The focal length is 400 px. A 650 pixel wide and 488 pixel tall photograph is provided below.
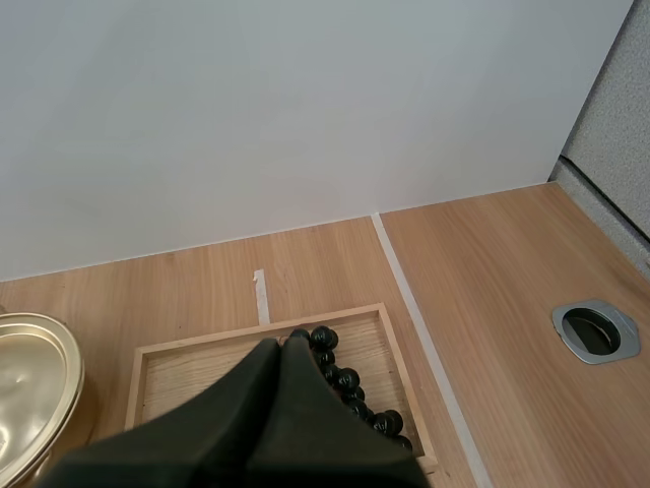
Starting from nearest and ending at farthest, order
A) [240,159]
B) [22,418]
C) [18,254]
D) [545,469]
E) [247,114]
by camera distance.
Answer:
1. [22,418]
2. [545,469]
3. [247,114]
4. [240,159]
5. [18,254]

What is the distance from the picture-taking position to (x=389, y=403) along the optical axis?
36.6cm

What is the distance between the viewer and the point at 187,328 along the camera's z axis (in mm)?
439

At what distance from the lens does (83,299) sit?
47.2 centimetres

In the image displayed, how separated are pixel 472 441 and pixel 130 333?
36.8 cm

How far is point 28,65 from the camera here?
31.9 centimetres

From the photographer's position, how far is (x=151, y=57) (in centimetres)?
33.4

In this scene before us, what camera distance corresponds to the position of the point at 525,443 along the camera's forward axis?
34.4 centimetres

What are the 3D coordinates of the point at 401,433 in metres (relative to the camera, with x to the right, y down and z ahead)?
(0.065, 0.165, 0.346)

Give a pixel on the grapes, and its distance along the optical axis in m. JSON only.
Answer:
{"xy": [350, 387], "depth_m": 0.333}

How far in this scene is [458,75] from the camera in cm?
41.3

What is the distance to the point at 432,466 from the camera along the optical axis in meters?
0.318

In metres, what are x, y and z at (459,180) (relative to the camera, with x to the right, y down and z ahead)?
(0.175, -0.088, 0.524)

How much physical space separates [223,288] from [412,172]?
27.4 cm

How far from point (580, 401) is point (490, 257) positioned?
7.01 inches

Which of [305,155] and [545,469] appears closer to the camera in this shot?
[545,469]

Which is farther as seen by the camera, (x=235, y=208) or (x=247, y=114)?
(x=235, y=208)

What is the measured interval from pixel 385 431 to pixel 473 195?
358 mm
